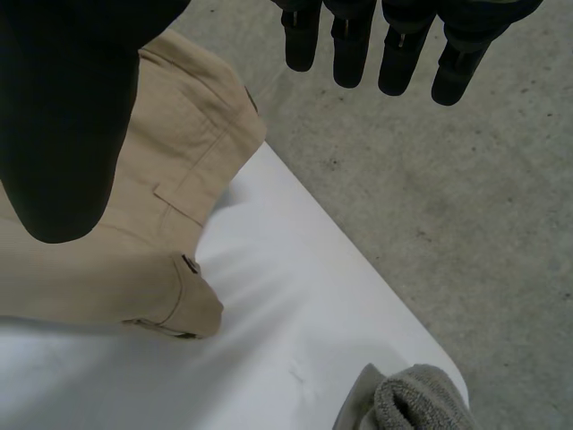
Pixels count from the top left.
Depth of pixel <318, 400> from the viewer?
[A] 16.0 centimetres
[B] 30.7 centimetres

[B]

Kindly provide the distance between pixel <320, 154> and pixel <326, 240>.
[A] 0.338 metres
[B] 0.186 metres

[B]

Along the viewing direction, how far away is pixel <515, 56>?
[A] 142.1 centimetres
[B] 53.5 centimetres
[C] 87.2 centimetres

[B]

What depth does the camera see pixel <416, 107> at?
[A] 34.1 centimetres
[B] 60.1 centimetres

[B]

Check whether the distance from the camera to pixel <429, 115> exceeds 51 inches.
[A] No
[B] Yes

[A]

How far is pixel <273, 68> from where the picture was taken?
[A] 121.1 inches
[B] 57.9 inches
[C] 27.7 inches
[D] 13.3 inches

[C]

